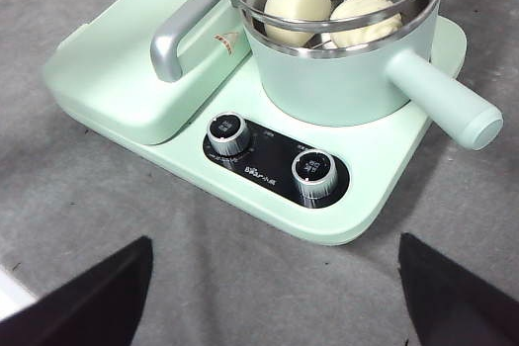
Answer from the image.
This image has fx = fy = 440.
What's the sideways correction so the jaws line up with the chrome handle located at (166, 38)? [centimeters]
It's 9 centimeters left.
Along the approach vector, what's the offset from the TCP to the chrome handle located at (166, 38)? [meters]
Still 0.28 meters.
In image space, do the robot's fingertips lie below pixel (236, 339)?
No.
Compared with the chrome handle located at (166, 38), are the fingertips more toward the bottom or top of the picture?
The fingertips are closer to the bottom edge than the chrome handle located at (166, 38).
